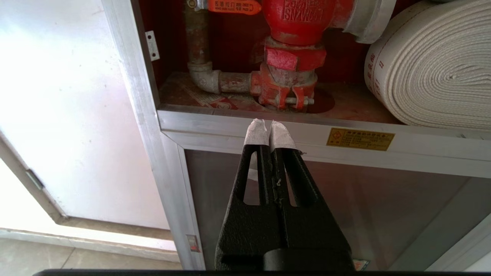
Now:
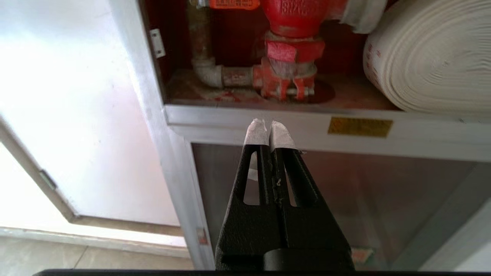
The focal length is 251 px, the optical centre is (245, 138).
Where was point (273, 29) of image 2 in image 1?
[274, 35]
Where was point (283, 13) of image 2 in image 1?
[285, 20]
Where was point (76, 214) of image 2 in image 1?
[64, 214]
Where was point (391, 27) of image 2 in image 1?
[395, 38]
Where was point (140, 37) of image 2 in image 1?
[135, 38]
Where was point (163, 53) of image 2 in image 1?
[158, 57]
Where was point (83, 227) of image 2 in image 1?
[71, 228]
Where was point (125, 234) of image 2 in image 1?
[114, 236]
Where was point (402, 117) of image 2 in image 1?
[403, 131]
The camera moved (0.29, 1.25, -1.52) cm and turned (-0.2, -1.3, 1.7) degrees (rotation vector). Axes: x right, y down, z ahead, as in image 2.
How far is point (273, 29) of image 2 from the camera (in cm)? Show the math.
In image 1: (274, 35)
Lens distortion: small
Corrected for the turn = (274, 35) rotated by (0.2, 1.3, -1.7) degrees = (277, 33)
Disparity in x = 277 - 273 = 4 px, too small to triangulate
Estimated depth ≈ 37.4 cm
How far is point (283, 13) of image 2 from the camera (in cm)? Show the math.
In image 1: (285, 20)
Lens distortion: small
Corrected for the turn = (285, 20) rotated by (0.2, 1.3, -1.7) degrees = (287, 17)
Disparity in x = 287 - 283 = 4 px, too small to triangulate
Estimated depth ≈ 33.8 cm
